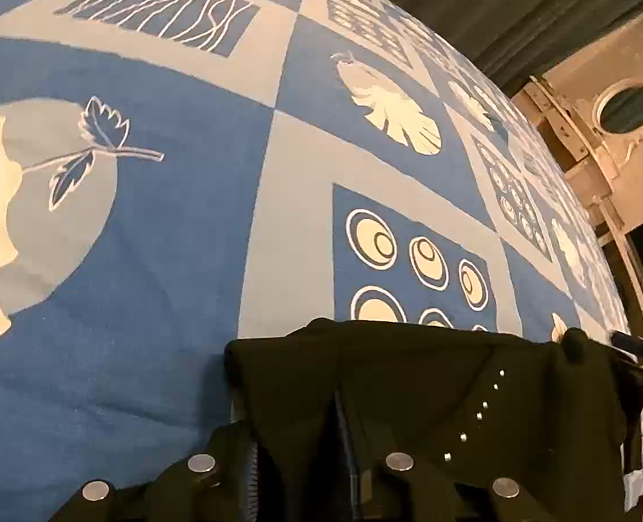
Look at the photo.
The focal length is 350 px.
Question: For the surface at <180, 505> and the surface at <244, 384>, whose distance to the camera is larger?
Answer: The surface at <244, 384>

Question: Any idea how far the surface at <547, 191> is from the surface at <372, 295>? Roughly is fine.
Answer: 72 centimetres

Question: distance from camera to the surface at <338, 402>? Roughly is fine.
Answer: 11 centimetres

